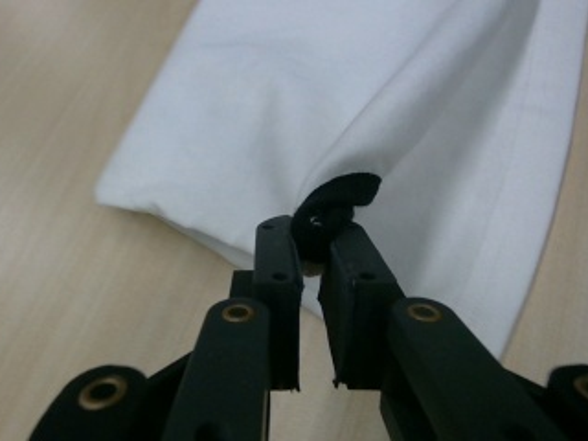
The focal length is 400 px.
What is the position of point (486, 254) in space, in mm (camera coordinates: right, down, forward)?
(69, 12, 148)

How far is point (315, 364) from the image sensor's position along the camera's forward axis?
141 mm

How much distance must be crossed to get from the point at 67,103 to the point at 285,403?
0.22 m

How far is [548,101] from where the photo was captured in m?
0.17

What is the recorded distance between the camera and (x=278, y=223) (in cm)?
11.1

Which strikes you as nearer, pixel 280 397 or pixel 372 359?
pixel 372 359

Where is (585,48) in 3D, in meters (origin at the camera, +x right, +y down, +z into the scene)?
(0.123, -0.073, 0.174)

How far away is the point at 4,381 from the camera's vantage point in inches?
6.51

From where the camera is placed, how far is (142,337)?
0.16m

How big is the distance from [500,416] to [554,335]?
100mm

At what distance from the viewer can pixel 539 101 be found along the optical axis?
6.63 inches

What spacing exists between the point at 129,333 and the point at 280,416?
0.07 metres

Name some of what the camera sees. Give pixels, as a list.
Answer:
- white cloth [361, 101]

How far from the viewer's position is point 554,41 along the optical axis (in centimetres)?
18.0

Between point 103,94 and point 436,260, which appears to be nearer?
point 436,260

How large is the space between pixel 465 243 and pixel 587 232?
3.9cm

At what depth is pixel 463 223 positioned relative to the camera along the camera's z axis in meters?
0.15

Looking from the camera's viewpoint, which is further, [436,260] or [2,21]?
[2,21]
